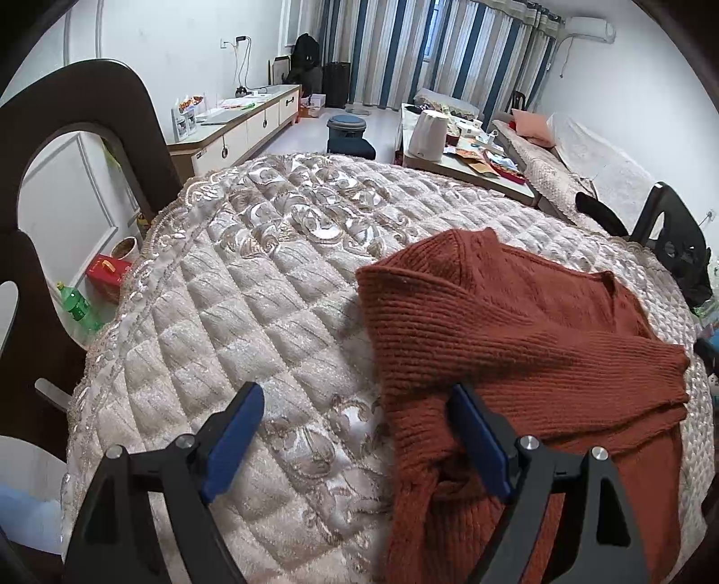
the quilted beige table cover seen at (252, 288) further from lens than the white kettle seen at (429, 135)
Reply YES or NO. NO
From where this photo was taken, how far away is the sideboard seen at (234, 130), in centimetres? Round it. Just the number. 123
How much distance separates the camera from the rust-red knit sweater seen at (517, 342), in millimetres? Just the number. 126
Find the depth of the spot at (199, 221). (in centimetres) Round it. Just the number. 19
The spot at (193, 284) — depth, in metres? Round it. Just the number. 0.15
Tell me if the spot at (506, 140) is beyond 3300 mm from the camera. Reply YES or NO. NO
